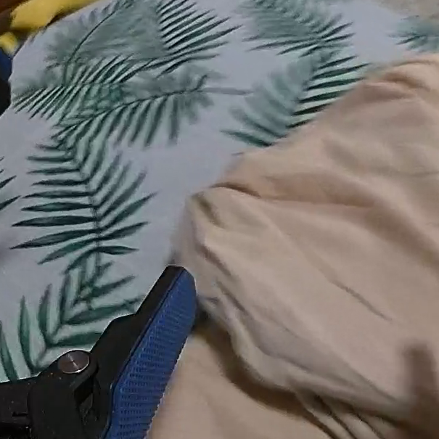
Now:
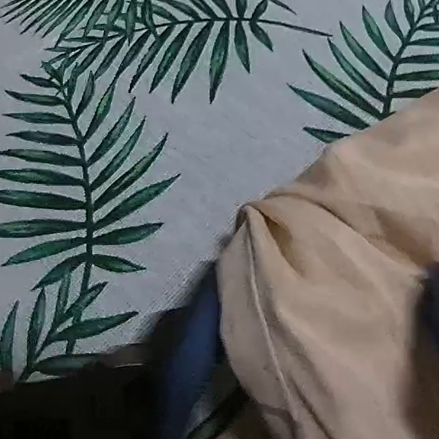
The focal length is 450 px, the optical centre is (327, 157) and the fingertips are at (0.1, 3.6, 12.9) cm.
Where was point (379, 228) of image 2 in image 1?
[276, 194]
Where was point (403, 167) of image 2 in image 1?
[291, 159]
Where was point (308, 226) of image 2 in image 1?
[224, 198]
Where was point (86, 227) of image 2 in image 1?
[96, 231]
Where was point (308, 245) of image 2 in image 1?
[224, 208]
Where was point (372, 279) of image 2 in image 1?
[266, 221]
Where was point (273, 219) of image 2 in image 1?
[202, 199]
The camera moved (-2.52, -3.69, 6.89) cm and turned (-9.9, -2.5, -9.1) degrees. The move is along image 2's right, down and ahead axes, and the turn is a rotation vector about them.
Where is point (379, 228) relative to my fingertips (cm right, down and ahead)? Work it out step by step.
In image 1: (276, 194)
Lens distortion: small
Without the rotation = (276, 194) rotated by (9.9, 2.5, 9.1) degrees = (297, 109)
Shift in y = 109 - 228 = -119 px
Pixels from centre = 109 - 157 = -48 px
Depth = (focal length * move down - pixels from centre * move ahead) / shift = (450 * (-3.69) - (-48) * 6.89) / (-119) = (-1660.5 - (-330.72)) / (-119) = -1329.78 / (-119) = 11.2 cm
Right of the camera = (x - centre x) * depth / focal length = (379 - 327) * 11.2 / 450 = 1.3 cm
Down from the camera = (y - centre y) * depth / focal length = (228 - 157) * 11.2 / 450 = 1.8 cm
From the fingertips = (right, down, depth) - fingertips = (1.3, 1.8, 11.2) - (0.1, 3.6, 12.9) = (1.2, -1.8, -1.7) cm
Between the fingers? no
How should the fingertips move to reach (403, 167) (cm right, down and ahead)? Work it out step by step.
In image 1: (291, 159)
Lens distortion: small
Without the rotation = (291, 159) rotated by (9.9, 2.5, 9.1) degrees = (317, 77)
Shift in y = 77 - 167 = -90 px
Pixels from centre = 77 - 157 = -80 px
Depth = (focal length * move down - pixels from centre * move ahead) / shift = (450 * (-3.69) - (-80) * 6.89) / (-90) = (-1660.5 - (-551.2)) / (-90) = -1109.3 / (-90) = 12.3 cm
Right of the camera = (x - centre x) * depth / focal length = (403 - 327) * 12.3 / 450 = 2.1 cm
Down from the camera = (y - centre y) * depth / focal length = (167 - 157) * 12.3 / 450 = 0.3 cm
From the fingertips = (right, down, depth) - fingertips = (2.1, 0.3, 12.3) - (0.1, 3.6, 12.9) = (2.0, -3.3, -0.6) cm
Between the fingers? no
